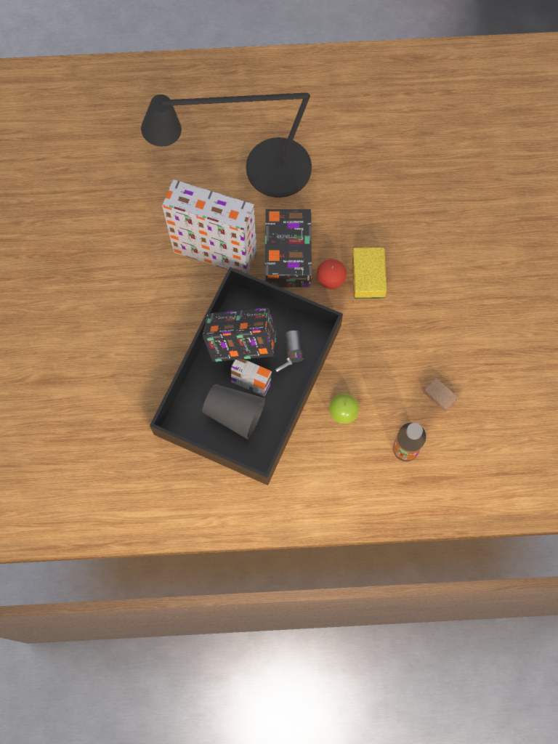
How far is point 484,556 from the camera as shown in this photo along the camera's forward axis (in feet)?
8.95

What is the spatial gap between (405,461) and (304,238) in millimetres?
517

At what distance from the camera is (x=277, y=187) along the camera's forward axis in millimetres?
2267

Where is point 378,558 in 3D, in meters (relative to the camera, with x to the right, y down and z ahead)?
(0.268, 0.499, 2.727)

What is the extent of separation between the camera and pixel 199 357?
7.091ft

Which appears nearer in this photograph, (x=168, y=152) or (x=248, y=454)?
(x=248, y=454)

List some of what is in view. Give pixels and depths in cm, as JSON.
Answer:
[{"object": "battery", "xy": [293, 346], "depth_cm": 213.3}, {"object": "box", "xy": [251, 376], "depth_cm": 207.0}]

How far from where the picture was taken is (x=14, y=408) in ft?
6.99

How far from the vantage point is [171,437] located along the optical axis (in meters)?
2.06

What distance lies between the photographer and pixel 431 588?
191.1 cm

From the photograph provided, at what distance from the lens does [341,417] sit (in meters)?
2.07

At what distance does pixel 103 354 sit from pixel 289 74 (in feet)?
2.62

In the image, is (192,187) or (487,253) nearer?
(192,187)

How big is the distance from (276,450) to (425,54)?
101.7 cm

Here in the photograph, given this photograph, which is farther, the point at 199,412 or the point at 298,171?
the point at 298,171

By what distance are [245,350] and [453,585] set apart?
610 mm

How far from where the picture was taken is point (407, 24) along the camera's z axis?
127.70 inches

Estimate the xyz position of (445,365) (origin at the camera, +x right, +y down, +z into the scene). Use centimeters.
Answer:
(35.2, -1.5, 215.6)
